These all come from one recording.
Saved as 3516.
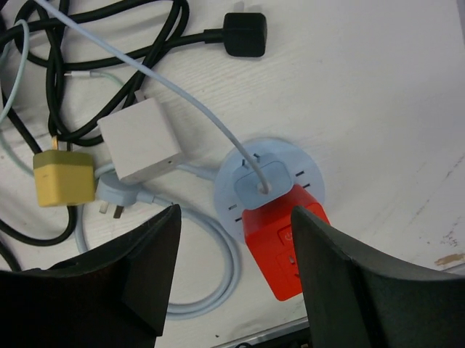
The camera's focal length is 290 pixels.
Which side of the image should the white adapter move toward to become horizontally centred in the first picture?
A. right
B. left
A
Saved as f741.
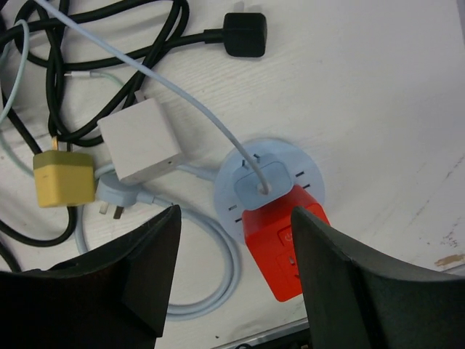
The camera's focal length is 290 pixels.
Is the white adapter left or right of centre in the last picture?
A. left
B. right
A
